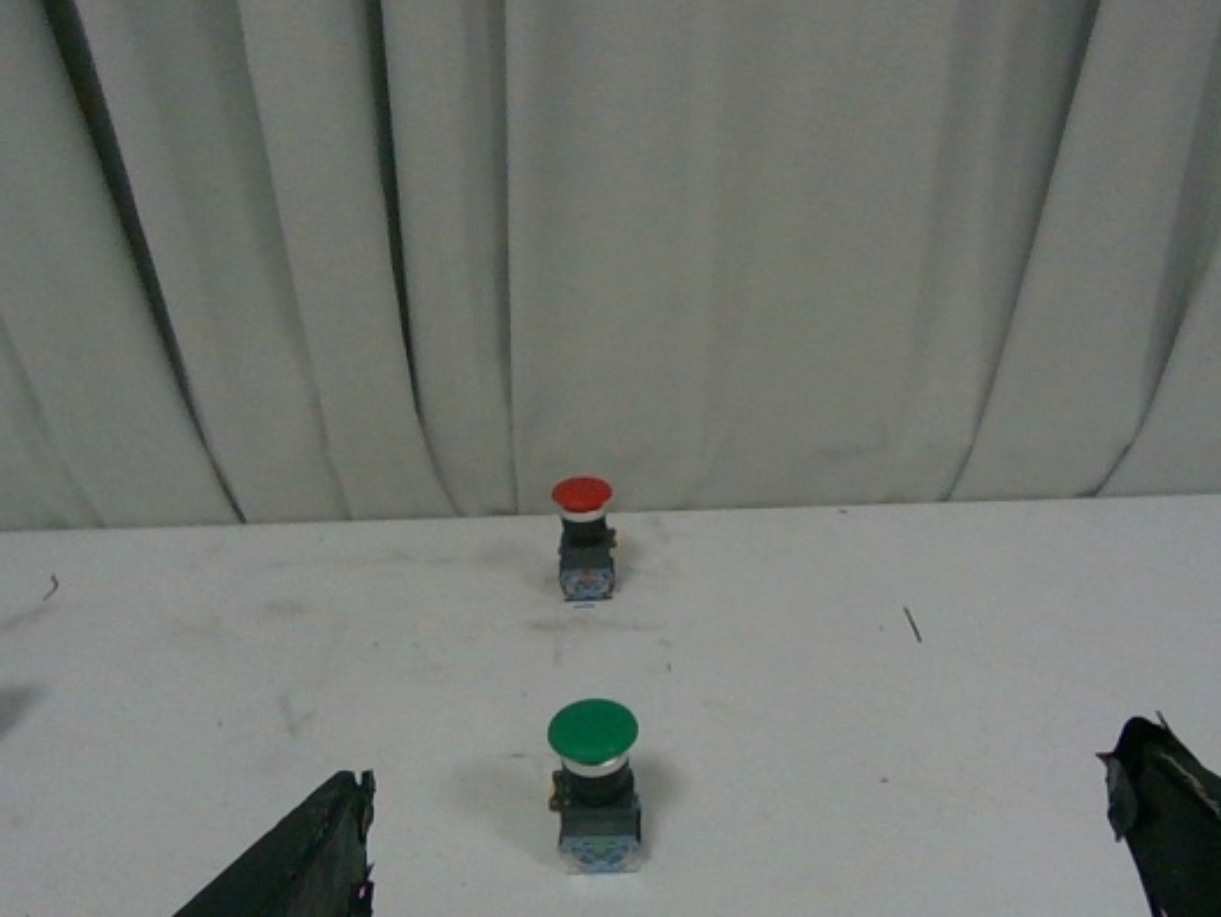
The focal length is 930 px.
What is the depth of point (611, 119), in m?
0.545
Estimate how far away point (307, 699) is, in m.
0.532
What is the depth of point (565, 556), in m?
0.594
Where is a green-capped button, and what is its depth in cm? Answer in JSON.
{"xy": [593, 732], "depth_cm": 38.6}
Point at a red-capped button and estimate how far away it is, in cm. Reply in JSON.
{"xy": [581, 493], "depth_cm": 58.1}
